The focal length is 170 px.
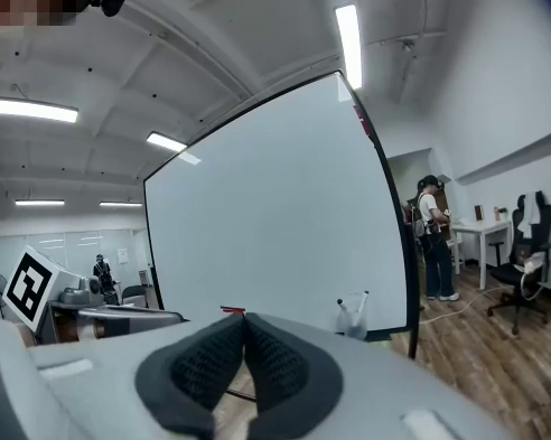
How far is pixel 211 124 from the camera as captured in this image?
3.128 m

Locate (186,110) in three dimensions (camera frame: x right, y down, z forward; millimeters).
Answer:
(-1580, -2100, 2579)

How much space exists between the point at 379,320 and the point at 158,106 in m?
3.774

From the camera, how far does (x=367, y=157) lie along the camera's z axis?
502 mm

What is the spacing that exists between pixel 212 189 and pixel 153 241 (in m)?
0.547

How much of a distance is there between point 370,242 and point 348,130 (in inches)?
14.32

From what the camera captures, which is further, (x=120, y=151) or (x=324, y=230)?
(x=120, y=151)

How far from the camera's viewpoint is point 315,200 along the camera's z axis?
0.557 metres

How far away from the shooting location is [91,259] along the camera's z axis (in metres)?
2.828

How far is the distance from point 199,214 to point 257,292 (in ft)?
1.412

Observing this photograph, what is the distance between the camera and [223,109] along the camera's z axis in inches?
112.90

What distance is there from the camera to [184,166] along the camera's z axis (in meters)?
0.769

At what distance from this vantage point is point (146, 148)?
3.077 meters

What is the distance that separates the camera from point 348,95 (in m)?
0.518

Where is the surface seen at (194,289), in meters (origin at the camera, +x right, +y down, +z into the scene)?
(-0.392, 0.345, 0.727)

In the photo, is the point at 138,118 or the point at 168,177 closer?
the point at 168,177

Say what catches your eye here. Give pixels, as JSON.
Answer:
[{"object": "person", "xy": [433, 237]}]

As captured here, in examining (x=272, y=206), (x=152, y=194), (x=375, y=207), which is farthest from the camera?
(x=152, y=194)
